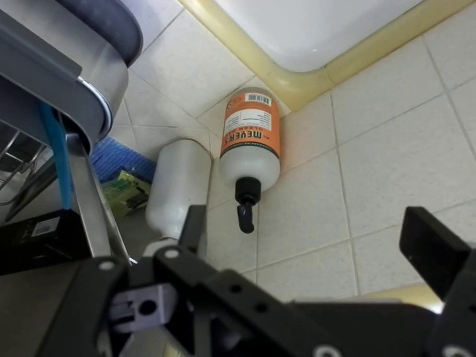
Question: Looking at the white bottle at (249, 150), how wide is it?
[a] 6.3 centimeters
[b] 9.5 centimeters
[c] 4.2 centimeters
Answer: a

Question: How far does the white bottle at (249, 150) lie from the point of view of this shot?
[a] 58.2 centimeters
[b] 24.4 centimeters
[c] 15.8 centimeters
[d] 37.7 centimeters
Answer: d

